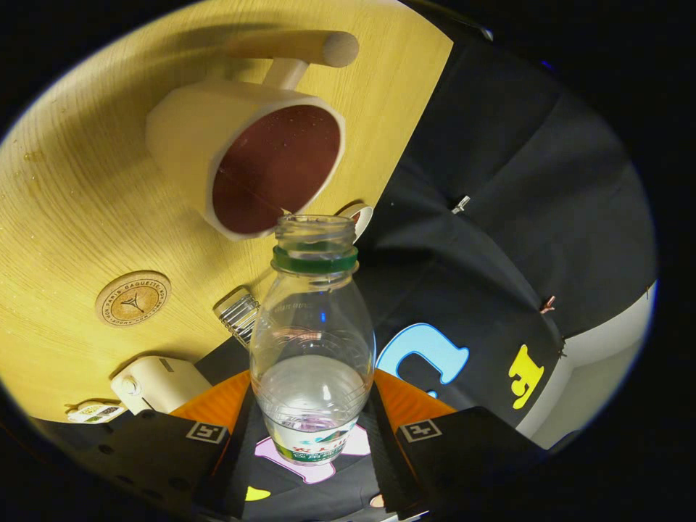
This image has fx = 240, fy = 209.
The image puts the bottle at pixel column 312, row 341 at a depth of 4 inches.
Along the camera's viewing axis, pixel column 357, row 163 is 17 inches out.
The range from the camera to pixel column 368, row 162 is 18 inches.
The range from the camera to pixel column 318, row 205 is 17 inches.
